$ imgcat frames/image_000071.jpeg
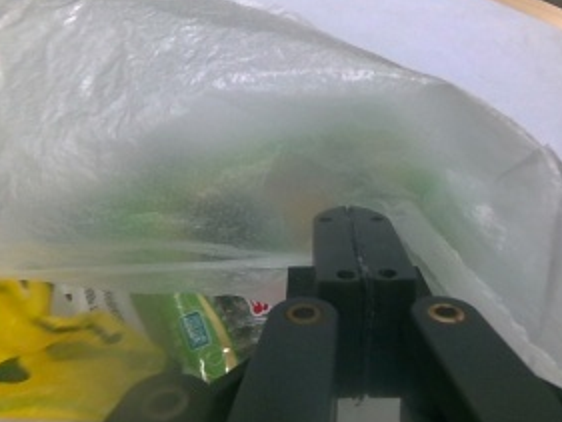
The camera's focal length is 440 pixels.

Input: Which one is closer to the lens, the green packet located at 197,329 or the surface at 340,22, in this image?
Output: The green packet located at 197,329.
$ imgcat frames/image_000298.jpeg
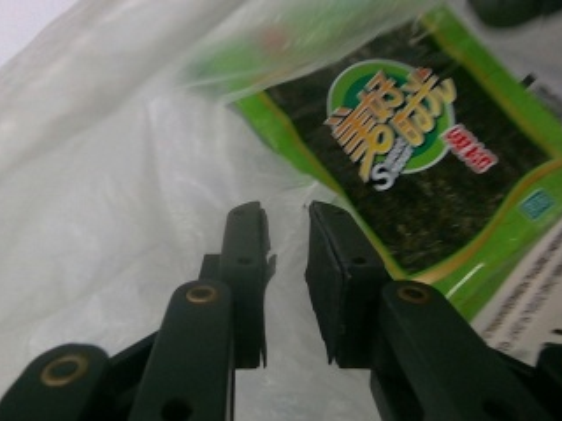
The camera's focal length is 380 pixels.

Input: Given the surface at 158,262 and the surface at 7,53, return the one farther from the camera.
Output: The surface at 7,53.
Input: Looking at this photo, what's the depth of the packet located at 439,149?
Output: 156mm.
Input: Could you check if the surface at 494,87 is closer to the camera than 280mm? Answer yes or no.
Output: Yes.
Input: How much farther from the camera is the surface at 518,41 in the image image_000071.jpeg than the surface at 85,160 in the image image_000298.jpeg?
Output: 142mm.
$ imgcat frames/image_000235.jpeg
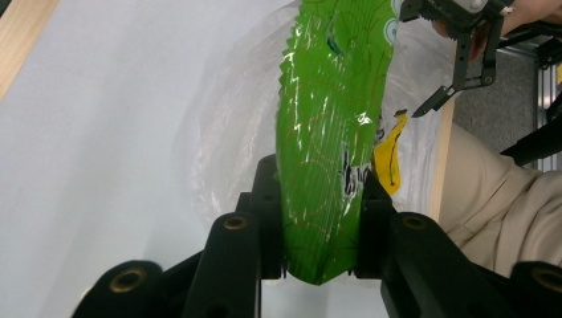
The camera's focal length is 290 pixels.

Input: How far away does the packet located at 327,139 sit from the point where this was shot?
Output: 79mm.
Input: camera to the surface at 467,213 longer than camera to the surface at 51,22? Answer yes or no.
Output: Yes.
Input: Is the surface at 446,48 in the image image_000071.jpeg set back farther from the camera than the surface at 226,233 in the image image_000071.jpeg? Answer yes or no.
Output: Yes.
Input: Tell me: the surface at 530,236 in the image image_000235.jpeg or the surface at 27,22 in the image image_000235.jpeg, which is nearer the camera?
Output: The surface at 27,22 in the image image_000235.jpeg.
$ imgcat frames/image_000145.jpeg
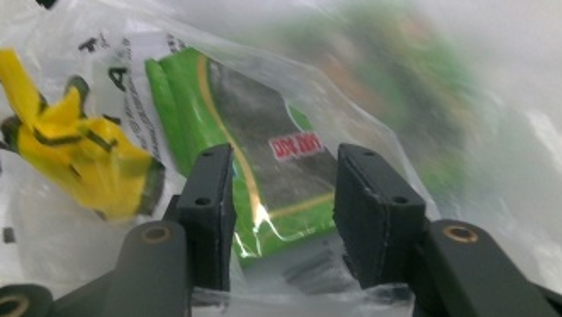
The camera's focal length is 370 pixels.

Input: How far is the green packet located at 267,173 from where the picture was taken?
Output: 136mm.
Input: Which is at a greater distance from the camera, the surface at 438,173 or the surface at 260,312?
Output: The surface at 438,173.
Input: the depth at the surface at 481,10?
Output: 228mm.
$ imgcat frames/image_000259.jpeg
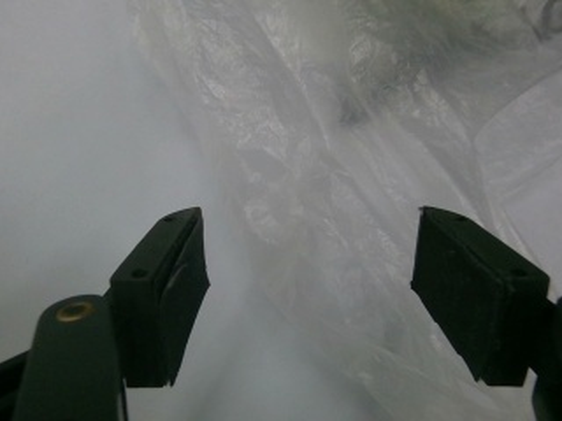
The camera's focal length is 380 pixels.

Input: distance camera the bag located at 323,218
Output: 192mm.
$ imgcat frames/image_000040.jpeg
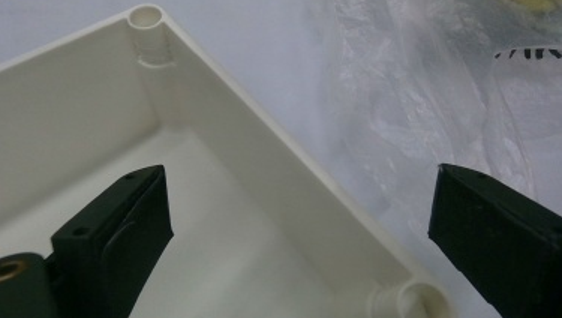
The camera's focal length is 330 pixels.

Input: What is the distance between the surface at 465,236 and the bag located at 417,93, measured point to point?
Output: 200mm.
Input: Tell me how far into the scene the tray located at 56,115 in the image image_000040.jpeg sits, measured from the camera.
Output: 164mm.
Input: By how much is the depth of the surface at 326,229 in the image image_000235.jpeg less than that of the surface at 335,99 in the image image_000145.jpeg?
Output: 100mm.
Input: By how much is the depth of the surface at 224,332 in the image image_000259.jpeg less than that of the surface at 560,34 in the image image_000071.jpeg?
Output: 112mm.
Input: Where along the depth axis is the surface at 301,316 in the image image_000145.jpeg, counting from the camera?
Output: 114mm.
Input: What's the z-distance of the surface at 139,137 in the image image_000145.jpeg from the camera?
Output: 156mm.
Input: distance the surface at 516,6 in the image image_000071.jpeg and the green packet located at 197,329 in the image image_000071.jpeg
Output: 314mm.
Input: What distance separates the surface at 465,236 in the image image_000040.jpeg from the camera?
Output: 83mm.
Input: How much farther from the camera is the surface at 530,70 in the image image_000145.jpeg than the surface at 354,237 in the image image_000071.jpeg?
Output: 106mm.
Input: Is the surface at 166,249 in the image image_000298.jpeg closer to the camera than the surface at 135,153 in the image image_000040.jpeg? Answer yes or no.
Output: Yes.
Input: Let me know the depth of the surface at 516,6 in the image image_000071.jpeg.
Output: 301mm.
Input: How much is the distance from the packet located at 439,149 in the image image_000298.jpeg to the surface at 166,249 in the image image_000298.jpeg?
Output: 112mm.
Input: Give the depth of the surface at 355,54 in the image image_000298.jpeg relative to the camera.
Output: 157mm.
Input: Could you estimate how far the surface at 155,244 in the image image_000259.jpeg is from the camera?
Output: 81mm.
